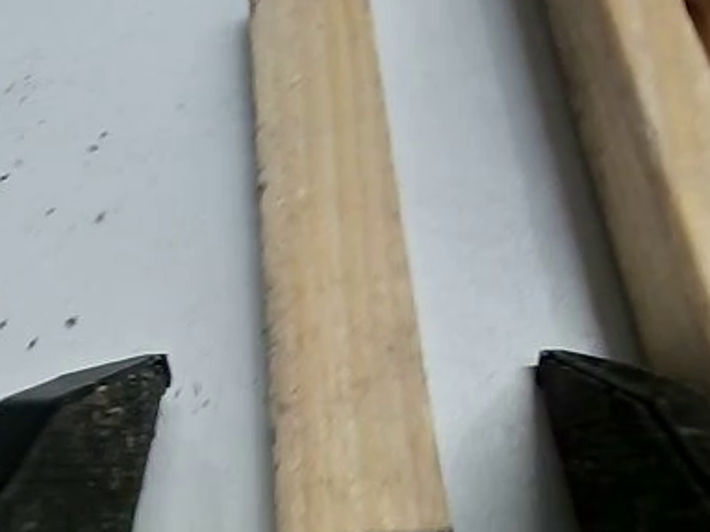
Measured in 3D, the distance from the short crossbar at <330, 280> to pixel <288, 43> is 2.1 inches.
Measured in 3D, the distance from pixel <152, 295> to pixel <501, 15> is 3.9 inches.
Measured in 3D, the distance from pixel <638, 462> to pixel <425, 386> is 1.2 inches.
Measured in 3D, the distance from pixel <215, 258> to pixel <571, 505> is 3.2 inches.
The camera's distance to the short crossbar at <330, 280> comes out to 3.8 inches.
Pixel <288, 43> is at a depth of 4.8 inches.
Seen from the camera, pixel <501, 15> lies at a depth of 5.3 inches.
